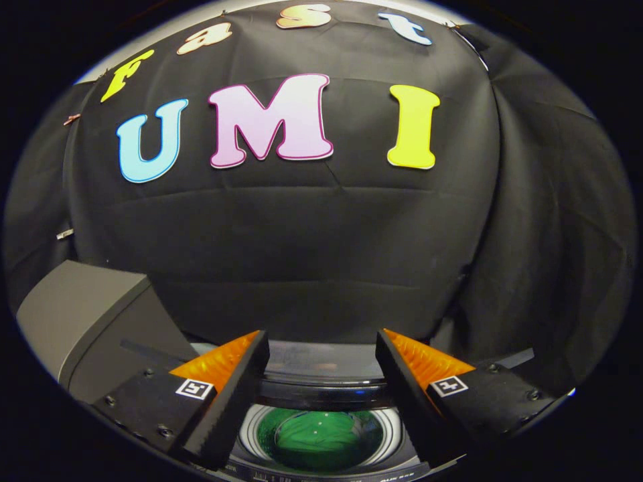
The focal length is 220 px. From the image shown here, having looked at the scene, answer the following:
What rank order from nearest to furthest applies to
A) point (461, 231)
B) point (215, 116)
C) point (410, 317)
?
point (215, 116) < point (461, 231) < point (410, 317)

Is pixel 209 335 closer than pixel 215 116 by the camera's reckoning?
No

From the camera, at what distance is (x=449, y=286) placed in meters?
0.717

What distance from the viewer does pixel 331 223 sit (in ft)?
2.030

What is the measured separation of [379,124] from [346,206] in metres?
0.281

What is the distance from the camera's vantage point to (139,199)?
0.569m

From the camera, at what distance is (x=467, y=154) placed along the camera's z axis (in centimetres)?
50.9

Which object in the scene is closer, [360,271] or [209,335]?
[360,271]

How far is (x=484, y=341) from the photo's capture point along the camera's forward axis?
573 mm

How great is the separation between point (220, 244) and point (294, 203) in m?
0.284

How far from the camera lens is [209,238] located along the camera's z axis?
63.7 centimetres

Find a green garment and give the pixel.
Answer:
(318, 436)

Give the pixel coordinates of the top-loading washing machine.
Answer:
(325, 385)

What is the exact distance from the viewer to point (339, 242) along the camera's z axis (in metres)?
0.641

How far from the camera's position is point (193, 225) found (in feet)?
2.027

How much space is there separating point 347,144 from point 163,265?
79.8 cm

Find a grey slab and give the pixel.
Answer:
(84, 321)

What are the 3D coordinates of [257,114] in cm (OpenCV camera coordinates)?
(-17.3, -39.6, 48.4)

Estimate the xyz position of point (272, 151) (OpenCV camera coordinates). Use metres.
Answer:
(-0.129, -0.275, 0.533)

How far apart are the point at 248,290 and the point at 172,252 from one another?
1.073 feet
